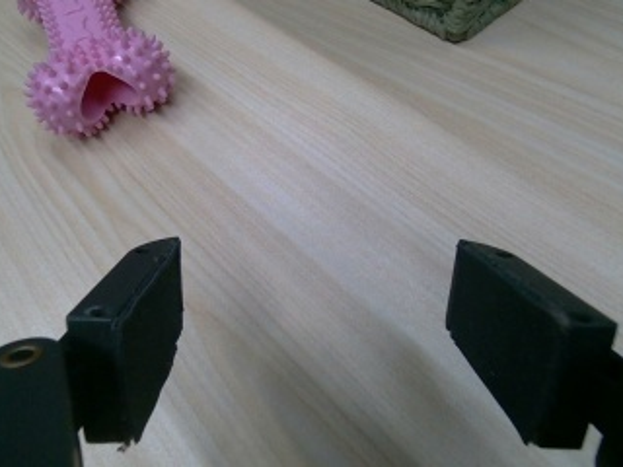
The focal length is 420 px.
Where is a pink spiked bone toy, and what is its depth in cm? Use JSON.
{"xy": [106, 72], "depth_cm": 17.1}
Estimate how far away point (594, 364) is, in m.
0.064
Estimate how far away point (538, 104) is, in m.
0.160
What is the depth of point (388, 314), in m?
0.129
